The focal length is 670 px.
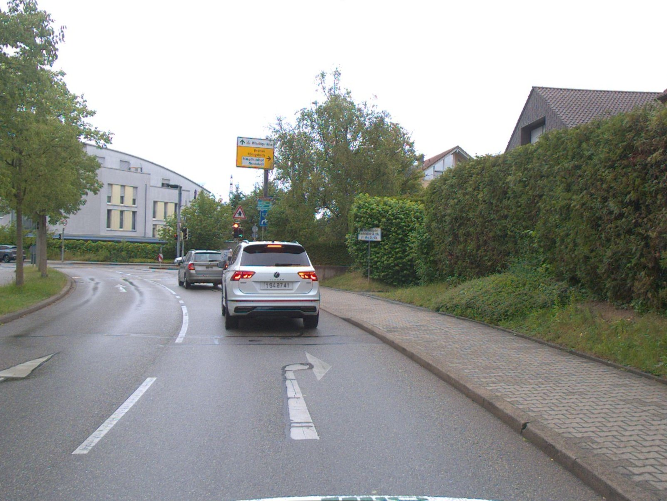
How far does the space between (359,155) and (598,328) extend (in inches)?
962

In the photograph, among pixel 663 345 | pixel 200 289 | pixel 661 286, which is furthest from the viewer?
pixel 200 289

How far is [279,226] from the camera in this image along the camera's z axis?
3340 centimetres

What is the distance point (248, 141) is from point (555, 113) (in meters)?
16.0

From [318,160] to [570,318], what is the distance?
2488 cm

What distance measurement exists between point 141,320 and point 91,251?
58659 mm

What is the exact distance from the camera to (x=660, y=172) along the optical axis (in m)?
8.66

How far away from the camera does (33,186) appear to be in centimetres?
2030

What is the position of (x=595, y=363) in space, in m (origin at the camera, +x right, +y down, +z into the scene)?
(3.29, 1.35, 8.42)

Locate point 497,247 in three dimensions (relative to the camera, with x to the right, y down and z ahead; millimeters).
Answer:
(3880, -62, 15884)

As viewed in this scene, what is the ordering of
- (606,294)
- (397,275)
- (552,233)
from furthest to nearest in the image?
(397,275) > (552,233) > (606,294)

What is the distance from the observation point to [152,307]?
58.5ft

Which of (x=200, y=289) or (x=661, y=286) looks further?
(x=200, y=289)

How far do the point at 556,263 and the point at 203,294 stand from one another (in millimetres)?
13832

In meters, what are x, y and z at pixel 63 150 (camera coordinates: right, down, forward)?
(-7.43, -2.62, 18.57)

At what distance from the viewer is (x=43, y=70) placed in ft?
39.5

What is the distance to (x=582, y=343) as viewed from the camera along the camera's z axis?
372 inches

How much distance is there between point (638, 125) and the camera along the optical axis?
9.45 meters

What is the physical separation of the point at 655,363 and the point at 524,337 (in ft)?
11.0

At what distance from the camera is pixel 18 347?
10.4m

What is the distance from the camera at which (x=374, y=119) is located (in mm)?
32879

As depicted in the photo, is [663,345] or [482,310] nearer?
[663,345]

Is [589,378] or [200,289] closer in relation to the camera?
[589,378]
